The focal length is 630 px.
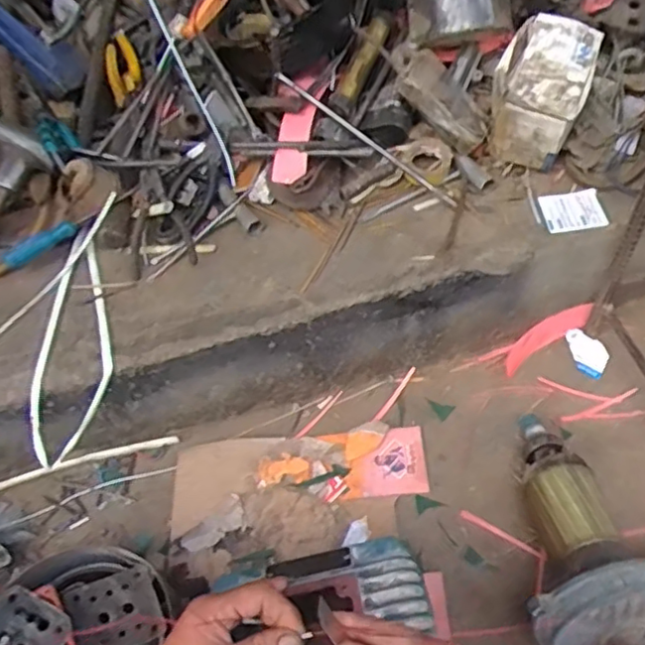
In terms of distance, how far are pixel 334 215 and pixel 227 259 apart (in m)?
0.150

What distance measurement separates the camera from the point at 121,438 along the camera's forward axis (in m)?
0.859

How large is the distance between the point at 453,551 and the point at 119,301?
514mm

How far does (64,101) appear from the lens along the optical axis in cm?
104.6

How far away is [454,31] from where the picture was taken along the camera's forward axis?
0.823m

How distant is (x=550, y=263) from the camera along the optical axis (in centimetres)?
80.0

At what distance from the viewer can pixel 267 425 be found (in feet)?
2.906

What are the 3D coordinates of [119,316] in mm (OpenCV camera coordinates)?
(-245, -6, 797)

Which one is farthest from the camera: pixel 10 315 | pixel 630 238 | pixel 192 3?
pixel 192 3

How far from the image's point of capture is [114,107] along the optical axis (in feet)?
3.312

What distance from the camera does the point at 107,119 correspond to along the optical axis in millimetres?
1008

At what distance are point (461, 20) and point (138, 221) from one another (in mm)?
498

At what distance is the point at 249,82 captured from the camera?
0.993 metres

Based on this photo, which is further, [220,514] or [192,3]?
[192,3]

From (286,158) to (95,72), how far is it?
1.181 ft

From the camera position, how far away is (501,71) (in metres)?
0.800

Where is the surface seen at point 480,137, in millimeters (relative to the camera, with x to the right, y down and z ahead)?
(211, -244, 837)

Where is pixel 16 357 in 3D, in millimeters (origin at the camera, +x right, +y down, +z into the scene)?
(-362, 43, 784)

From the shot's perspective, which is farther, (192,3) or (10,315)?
(192,3)

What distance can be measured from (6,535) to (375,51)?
0.785 meters

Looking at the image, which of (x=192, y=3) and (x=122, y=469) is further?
(x=192, y=3)

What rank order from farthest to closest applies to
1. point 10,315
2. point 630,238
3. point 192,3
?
point 192,3 → point 10,315 → point 630,238

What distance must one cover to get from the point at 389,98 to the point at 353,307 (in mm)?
304
